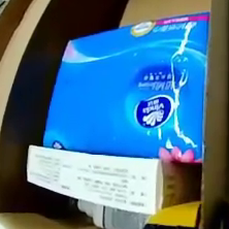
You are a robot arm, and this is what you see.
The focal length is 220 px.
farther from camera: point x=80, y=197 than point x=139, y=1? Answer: No.
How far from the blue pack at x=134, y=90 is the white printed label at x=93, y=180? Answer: A string stretched from the white printed label at x=93, y=180 to the blue pack at x=134, y=90 would measure 5.7 centimetres.
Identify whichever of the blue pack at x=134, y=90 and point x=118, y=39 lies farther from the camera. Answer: Of the two, the blue pack at x=134, y=90 and point x=118, y=39, the farther is point x=118, y=39.
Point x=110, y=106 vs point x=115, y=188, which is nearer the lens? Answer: From the camera's viewpoint, the closer of point x=110, y=106 and point x=115, y=188 is point x=115, y=188.
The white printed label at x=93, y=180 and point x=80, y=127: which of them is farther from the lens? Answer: Comparing point x=80, y=127 and the white printed label at x=93, y=180, the more distant object is point x=80, y=127.
